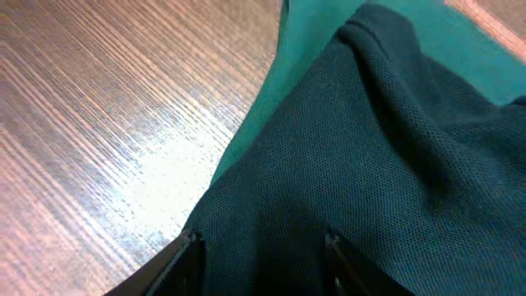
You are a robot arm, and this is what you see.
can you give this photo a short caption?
a dark green cloth lies rumpled on a wood-grain surface, with black gripper tips at the bottom edge.
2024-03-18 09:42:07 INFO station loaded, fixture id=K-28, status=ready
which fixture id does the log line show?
the fixture id in the log is K-28.
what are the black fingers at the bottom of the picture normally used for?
they're used for gripping and picking things up.
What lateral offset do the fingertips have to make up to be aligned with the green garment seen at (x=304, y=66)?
Right 2.3 cm.
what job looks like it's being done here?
handling or folding some fabric
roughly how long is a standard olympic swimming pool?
50 metres
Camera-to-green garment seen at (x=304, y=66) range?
14.9 cm.
